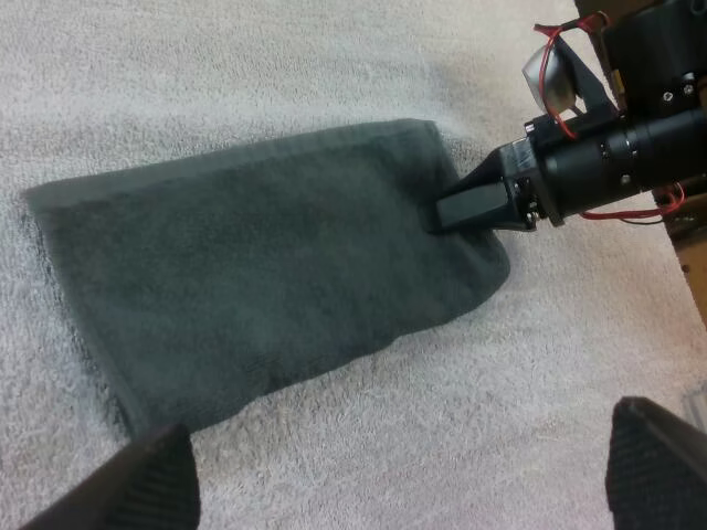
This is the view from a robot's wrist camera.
The point at 568,465 — depth? Answer in a sentence.
Answer: The picture puts the point at 568,465 at a depth of 0.481 meters.
Estimate, in the real 3D scene, the distance from the point at 527,486 to the point at 382,341. Answer in a sentence.
Answer: In the real scene, the point at 527,486 and the point at 382,341 are separated by 0.142 meters, point to point.
What's the distance to the point at 527,486 from the camera position? Answer in a sentence.
Answer: The camera is separated from the point at 527,486 by 0.453 meters.
From the point at 568,465, how far is the point at 234,19? Answer in a sentence.
Answer: Taking depth into account, the point at 568,465 and the point at 234,19 are 0.382 meters apart.
Where along the depth axis is the point at 662,145, counting from the camera? Answer in a sentence.
Answer: In camera coordinates, the point at 662,145 has a depth of 0.386 meters.
